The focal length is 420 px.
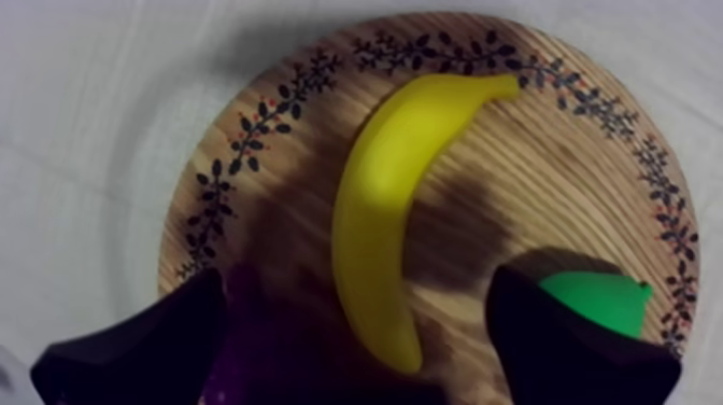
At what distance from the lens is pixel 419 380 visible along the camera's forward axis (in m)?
0.21

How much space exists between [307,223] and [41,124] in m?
0.20

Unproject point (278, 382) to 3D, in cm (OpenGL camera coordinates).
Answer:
(-4.4, -8.2, -17.6)

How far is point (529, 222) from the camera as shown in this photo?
7.87 inches

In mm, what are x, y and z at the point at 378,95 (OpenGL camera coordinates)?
(2, 52, -196)

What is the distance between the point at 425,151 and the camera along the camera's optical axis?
170 millimetres

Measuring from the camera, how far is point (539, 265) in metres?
0.20

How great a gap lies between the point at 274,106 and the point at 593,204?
0.552ft

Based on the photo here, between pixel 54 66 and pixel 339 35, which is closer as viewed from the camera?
pixel 339 35

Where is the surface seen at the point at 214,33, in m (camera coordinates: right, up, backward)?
(-0.087, 0.093, -0.205)

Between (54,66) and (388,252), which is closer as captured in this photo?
(388,252)

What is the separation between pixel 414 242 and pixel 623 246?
11.4 cm

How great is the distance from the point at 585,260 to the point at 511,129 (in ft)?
0.26

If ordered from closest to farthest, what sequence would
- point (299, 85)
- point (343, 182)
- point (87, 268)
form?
point (343, 182) → point (299, 85) → point (87, 268)

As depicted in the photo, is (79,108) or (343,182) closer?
(343,182)

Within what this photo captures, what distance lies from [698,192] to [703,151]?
0.03 meters

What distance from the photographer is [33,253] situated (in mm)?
225

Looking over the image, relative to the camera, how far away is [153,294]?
0.722 ft

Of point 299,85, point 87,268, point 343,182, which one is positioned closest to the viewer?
point 343,182

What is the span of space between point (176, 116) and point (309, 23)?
89 millimetres

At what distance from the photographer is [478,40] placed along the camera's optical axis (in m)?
0.19

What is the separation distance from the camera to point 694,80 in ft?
0.62

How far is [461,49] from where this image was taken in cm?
18.9
